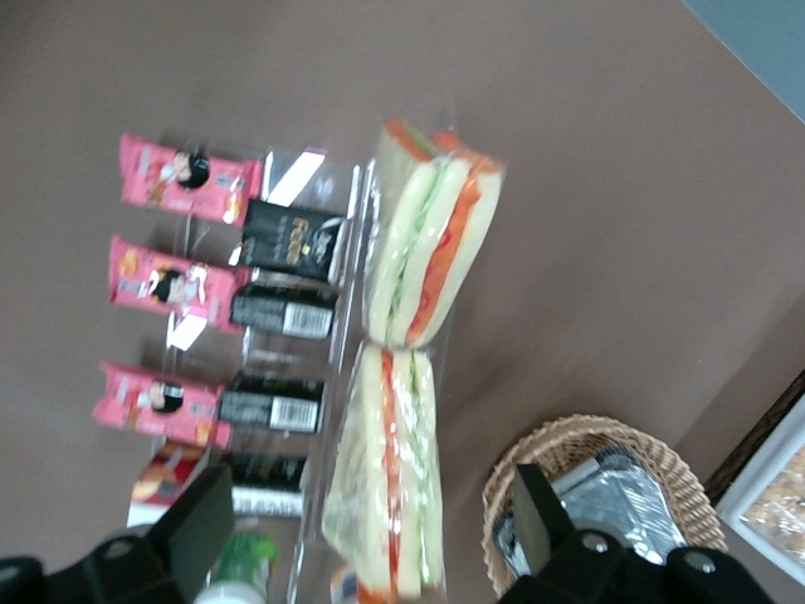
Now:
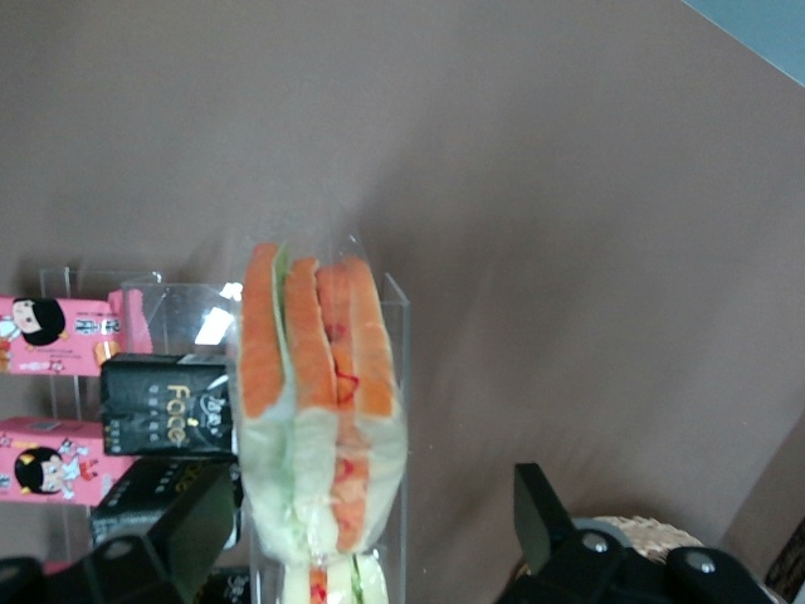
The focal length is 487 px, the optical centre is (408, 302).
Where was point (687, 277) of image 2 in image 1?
[671, 236]
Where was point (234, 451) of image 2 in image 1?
[330, 277]
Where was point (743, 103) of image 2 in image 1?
[733, 107]
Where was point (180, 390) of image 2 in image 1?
[302, 223]
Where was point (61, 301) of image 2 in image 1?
[210, 158]
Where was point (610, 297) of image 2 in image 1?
[610, 242]
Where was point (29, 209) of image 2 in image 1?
[179, 95]
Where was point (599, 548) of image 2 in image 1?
on the gripper
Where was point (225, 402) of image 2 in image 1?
[332, 238]
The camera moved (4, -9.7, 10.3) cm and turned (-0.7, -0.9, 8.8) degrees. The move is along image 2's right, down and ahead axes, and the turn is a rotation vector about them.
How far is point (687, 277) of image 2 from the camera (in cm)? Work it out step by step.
Match in image 1: (671, 236)
Lens distortion: small
Corrected for the turn = (671, 236) rotated by (0.7, 0.9, -8.8) degrees = (668, 189)
Parallax in y = 189 - 277 = -88 px
Pixels from centre = 189 - 302 = -113 px
Depth = (focal length * move down - pixels from centre * move ahead) / parallax = (487 * (-9.7) - (-113) * 10.3) / (-88) = (-4723.9 - (-1163.9)) / (-88) = -3560 / (-88) = 40.5 cm
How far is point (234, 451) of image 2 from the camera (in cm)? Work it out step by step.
Match in image 1: (330, 277)
Lens distortion: small
Corrected for the turn = (330, 277) rotated by (0.7, 0.9, -8.8) degrees = (334, 283)
Parallax in y = 283 - 451 = -168 px
Pixels from centre = 283 - 302 = -19 px
Depth = (focal length * move down - pixels from centre * move ahead) / parallax = (487 * (-9.7) - (-19) * 10.3) / (-168) = (-4723.9 - (-195.7)) / (-168) = -4528.2 / (-168) = 27.0 cm
